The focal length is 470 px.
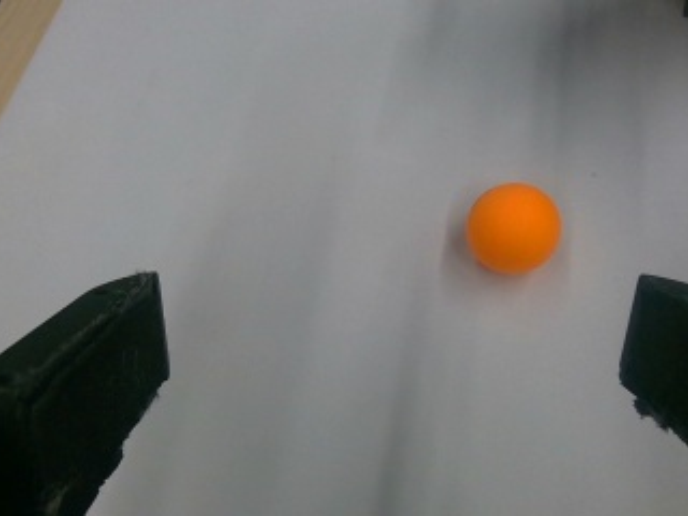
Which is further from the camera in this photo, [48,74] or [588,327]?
[48,74]

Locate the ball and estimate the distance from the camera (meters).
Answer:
(512, 226), 0.190 meters

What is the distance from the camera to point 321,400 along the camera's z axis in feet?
0.711

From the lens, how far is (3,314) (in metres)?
0.268

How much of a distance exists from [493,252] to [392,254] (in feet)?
0.184

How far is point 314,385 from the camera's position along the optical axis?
0.722 feet

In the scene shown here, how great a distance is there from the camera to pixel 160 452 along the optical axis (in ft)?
0.729

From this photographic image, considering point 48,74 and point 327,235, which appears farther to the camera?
point 48,74

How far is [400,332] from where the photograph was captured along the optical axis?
221 millimetres

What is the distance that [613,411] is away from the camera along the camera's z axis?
0.631ft

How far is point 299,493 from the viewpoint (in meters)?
0.204

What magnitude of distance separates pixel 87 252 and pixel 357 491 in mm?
200

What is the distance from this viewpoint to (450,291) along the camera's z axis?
224 millimetres

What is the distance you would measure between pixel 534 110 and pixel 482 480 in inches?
7.41

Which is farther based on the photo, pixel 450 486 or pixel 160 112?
pixel 160 112

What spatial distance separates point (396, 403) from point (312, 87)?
191mm

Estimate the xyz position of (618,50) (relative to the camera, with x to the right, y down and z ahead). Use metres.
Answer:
(0.153, -0.115, 0.255)

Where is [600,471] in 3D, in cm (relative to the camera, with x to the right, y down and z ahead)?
(10.4, 8.7, 18.6)
